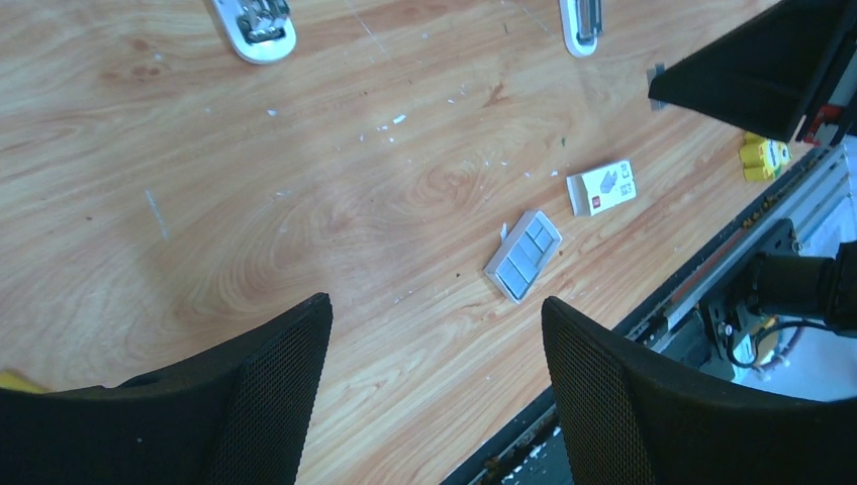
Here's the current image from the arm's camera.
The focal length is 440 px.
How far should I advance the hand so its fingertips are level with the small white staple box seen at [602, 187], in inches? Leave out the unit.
6.2

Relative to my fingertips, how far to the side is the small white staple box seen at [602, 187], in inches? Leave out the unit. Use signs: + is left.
-4.7

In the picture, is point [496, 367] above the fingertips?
no

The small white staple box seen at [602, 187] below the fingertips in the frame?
no

